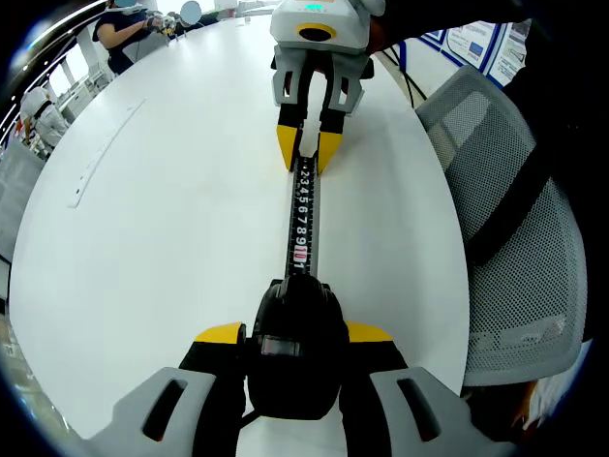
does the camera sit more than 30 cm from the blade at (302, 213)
No.
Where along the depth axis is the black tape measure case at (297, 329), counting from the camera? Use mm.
80 mm.
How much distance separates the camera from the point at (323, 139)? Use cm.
18.4 cm.
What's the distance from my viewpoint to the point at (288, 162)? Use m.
0.205 m.
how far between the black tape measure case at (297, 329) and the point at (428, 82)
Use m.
2.629 m.
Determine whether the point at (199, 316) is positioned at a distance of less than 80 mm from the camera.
No.
